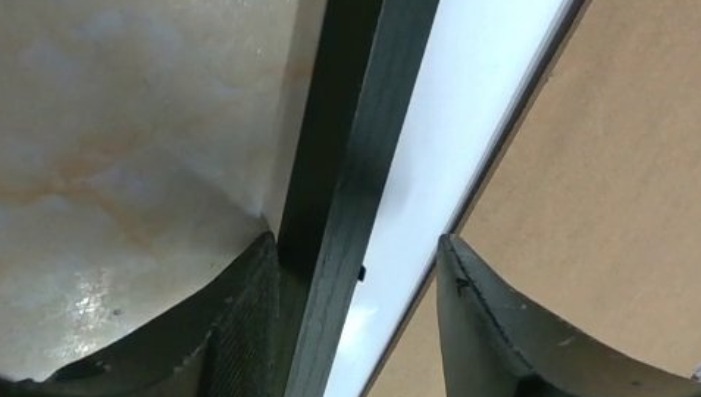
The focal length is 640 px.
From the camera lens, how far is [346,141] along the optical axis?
0.132 m

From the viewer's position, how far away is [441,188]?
18.2 cm

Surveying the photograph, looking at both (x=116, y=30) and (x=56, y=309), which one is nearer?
(x=116, y=30)

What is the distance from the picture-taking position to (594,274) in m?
0.261

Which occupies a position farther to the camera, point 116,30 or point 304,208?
point 304,208

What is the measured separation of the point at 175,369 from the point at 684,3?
187mm

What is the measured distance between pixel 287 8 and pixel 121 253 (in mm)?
58

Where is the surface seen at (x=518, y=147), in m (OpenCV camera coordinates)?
(0.049, -0.015, 0.185)

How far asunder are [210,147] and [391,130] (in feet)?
0.131

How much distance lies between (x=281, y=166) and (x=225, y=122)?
0.066 feet

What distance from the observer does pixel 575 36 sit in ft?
0.559

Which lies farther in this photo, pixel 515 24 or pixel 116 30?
pixel 515 24

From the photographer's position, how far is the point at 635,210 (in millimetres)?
250

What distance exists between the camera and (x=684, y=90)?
0.716 feet

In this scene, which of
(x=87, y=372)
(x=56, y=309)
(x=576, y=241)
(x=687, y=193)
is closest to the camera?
(x=87, y=372)

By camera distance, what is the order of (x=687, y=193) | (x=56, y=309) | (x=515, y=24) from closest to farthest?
(x=56, y=309)
(x=515, y=24)
(x=687, y=193)

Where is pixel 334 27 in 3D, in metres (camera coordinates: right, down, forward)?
(-0.003, -0.034, 0.124)

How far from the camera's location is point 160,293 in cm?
14.0

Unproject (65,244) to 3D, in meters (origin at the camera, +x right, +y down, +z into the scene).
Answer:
(-0.053, 0.008, 0.118)

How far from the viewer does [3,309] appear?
4.65 inches

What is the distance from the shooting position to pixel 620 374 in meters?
0.071
